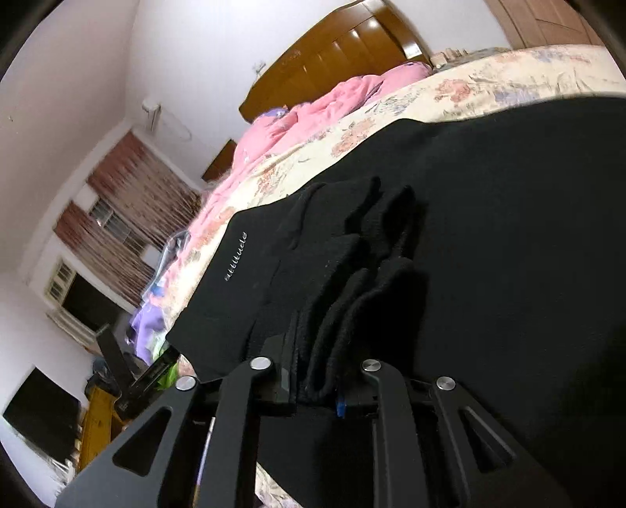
how far away is the surface at (198, 204) from the camera in this shot
[m] Number only.
3.83
How far does the surface at (304, 65) lie from the point of view of this shot in m? Number only.
1.37
What's the depth of the surface at (300, 93) in this frame in m? Number only.
1.57
Could you tell me how far apart the surface at (484, 166) and the surface at (198, 204) really are in m? Number only.
4.39
what depth is the surface at (152, 126) at
[m] Number only.
2.85
How far into the scene is the surface at (484, 166), counting from the camera in m? Number only.
0.11
